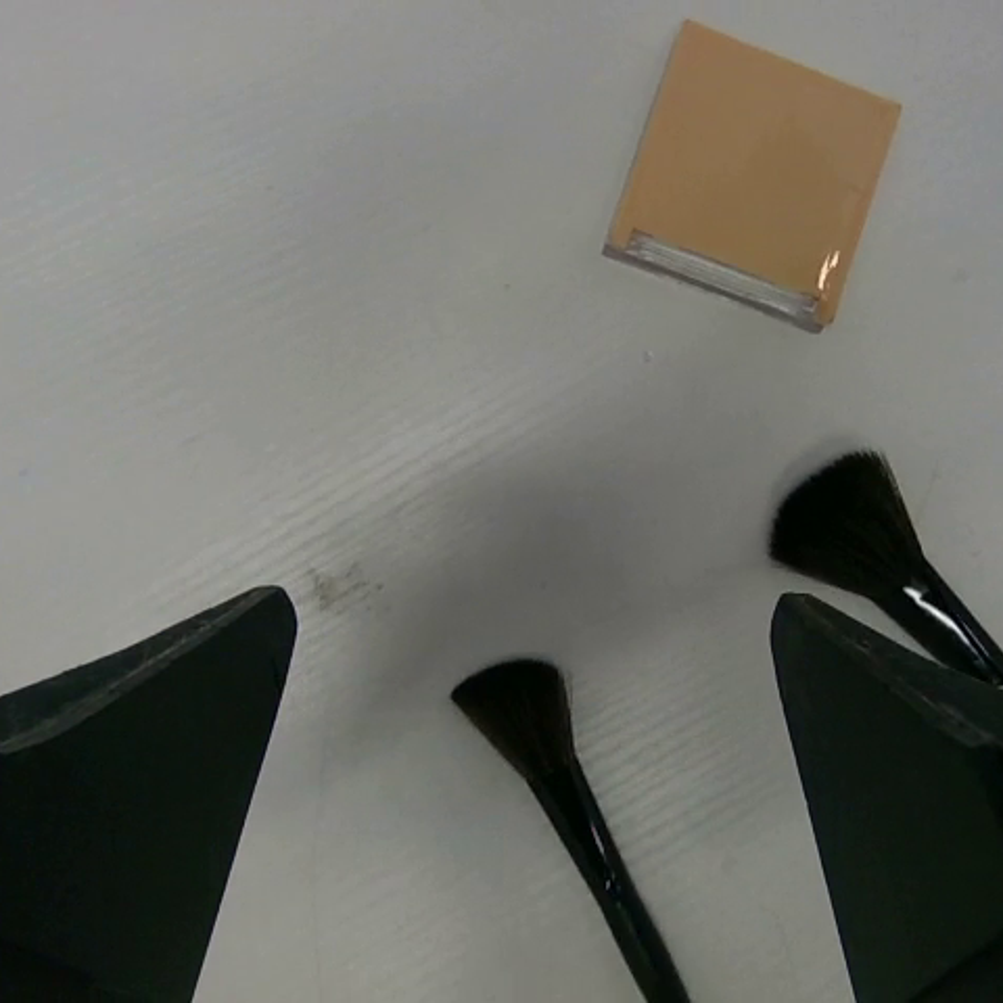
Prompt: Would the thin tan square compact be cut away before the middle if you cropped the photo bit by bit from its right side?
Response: Yes.

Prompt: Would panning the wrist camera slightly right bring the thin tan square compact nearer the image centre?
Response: Yes.

